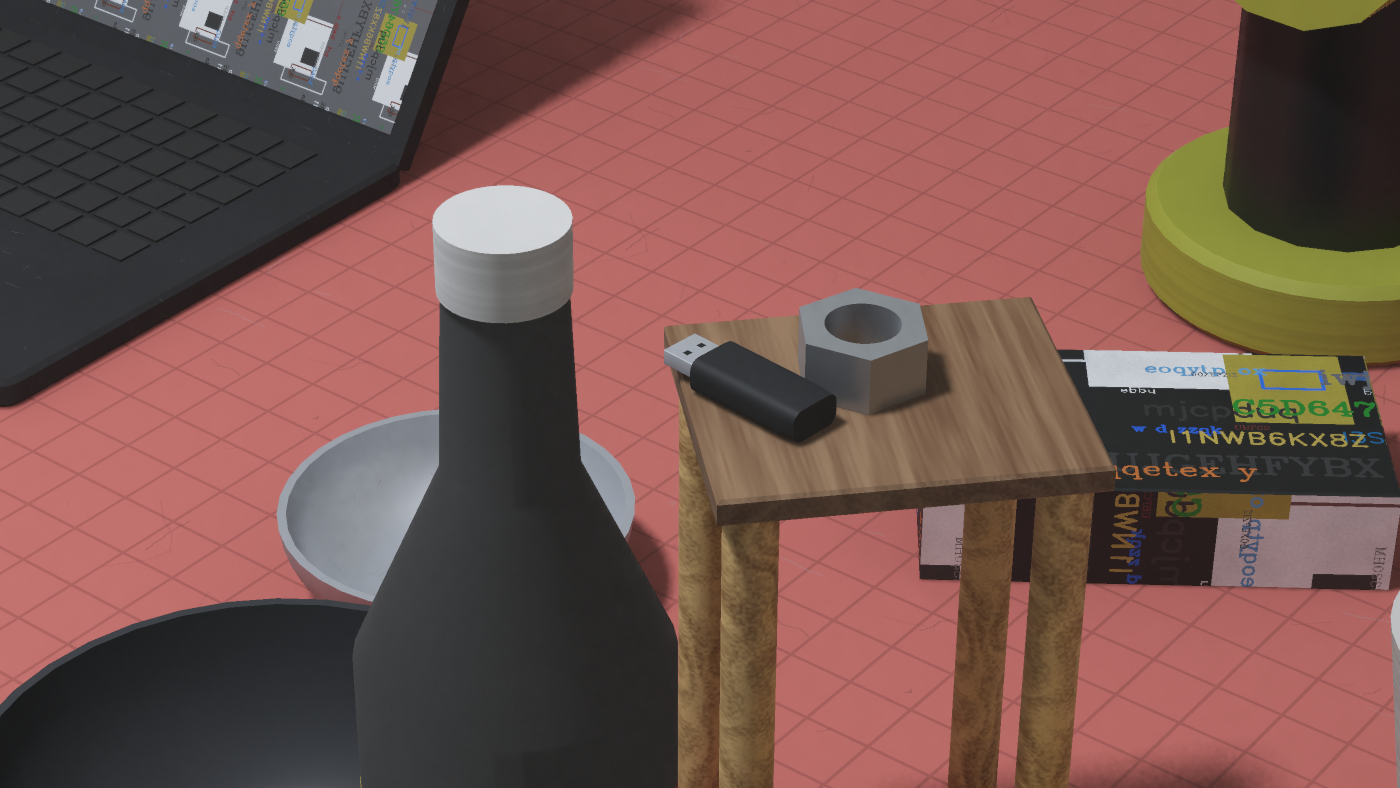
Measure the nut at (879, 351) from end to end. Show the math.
Actual span ~ 3.4 cm
Endpoints: (798, 351), (927, 351)
Span in the image = 927 - 798 = 129 px
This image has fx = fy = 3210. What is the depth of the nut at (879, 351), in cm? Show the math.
Distance from the camera = focal length * actual span / span in the image = 3210 * 3.4 / 129 = 84.6 cm
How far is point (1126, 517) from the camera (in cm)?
107.4
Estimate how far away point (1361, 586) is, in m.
1.086
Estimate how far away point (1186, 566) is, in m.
1.084
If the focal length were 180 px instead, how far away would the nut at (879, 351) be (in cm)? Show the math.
Distance from the camera = focal length * actual span / span in the image = 180 * 3.4 / 129 = 4.7 cm
